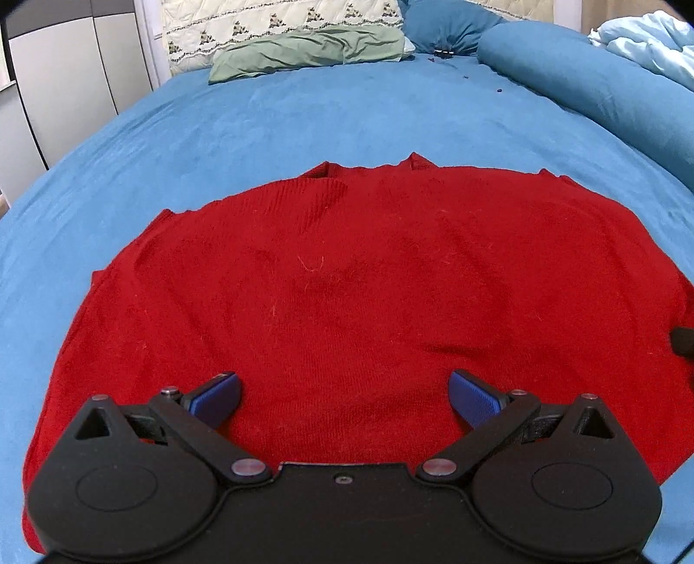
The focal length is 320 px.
[request] What depth does the camera see point column 379, row 443 at (millimeters)? Roughly is fine. Leave out the unit.
[reply] 116
[request] Judging from the image, how far is point column 167, row 367 from point column 328, row 435 (millimeters)? Roughly is fine. Leave out the unit.
[reply] 87
[request] Need the camera-distance difference: point column 279, row 201 minus point column 328, row 435. Report lengths in millimeters. Roughly is fine. Leave out the unit.
[reply] 106
